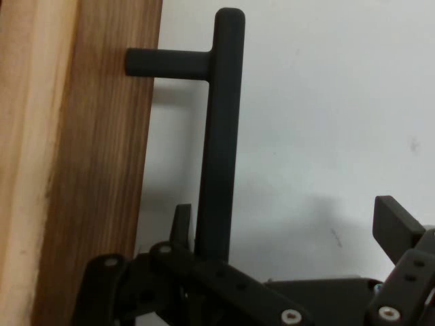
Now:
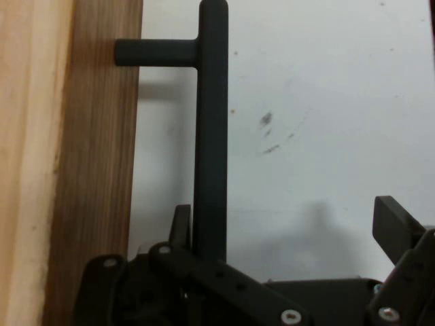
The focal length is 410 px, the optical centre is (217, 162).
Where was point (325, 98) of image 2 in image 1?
out of view
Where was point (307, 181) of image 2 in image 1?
out of view
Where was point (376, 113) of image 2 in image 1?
out of view
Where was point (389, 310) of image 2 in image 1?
on the gripper
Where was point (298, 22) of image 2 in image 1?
out of view
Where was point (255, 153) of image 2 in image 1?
out of view
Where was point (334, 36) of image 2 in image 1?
out of view
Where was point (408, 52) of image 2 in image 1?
out of view
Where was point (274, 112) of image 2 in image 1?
out of view
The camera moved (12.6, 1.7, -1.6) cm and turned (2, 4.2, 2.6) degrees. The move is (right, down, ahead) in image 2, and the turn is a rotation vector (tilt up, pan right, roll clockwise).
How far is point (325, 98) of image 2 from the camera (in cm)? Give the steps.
Same point in image 1: out of view, so can't triangulate
Estimated depth ≈ 26.3 cm
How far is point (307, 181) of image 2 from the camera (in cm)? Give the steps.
Same point in image 1: out of view, so can't triangulate
Estimated depth ≈ 25.0 cm
